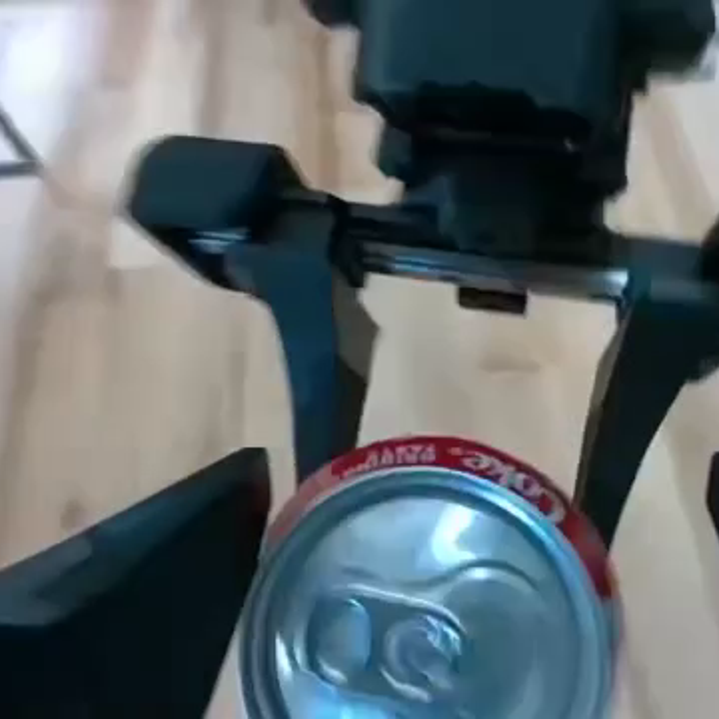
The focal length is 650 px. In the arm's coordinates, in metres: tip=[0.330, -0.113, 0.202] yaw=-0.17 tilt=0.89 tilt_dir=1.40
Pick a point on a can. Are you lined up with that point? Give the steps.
Can: pixel (430, 606)
Spot straight below the gripper: (492, 478)
Error right in the picture ≈ -0.011 m
Error up in the picture ≈ -0.021 m
Picture right, in the arm's axes = (cos(yaw), sin(yaw)) = (cos(-0.17), sin(-0.17)) = (0.986, -0.169)
Picture up, in the arm's axes = (-sin(yaw), cos(yaw)) = (0.169, 0.986)
Move = error right × picture right + error up × picture up = -0.011 × (0.986, -0.169) + (-0.021) × (0.169, 0.986) = (-0.014, -0.019) m
Target = tip + move = (0.330, -0.113) + (-0.014, -0.019) = (0.316, -0.132) m
Distance to move = √((-0.014)² + (-0.019)²) = 0.024 m
Lined up (within 0.02 m)? 0.024 ≥ 0.02, so no
